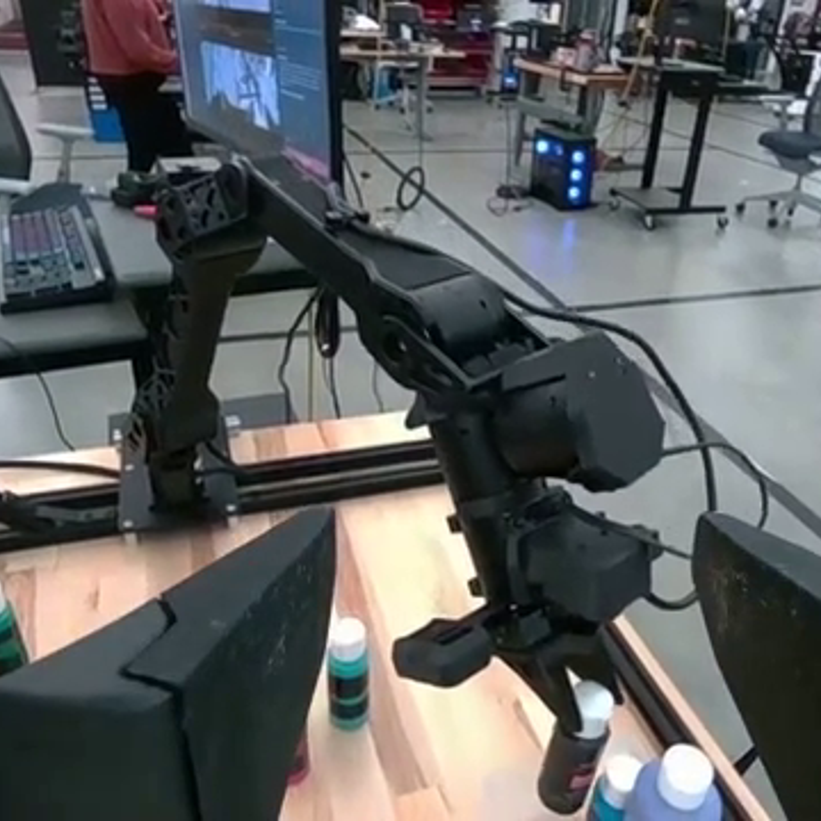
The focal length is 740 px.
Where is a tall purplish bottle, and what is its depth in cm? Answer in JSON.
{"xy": [680, 776], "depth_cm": 41.1}
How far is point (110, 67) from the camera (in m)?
2.98
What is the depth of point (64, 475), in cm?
86.9
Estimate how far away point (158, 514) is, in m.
0.80
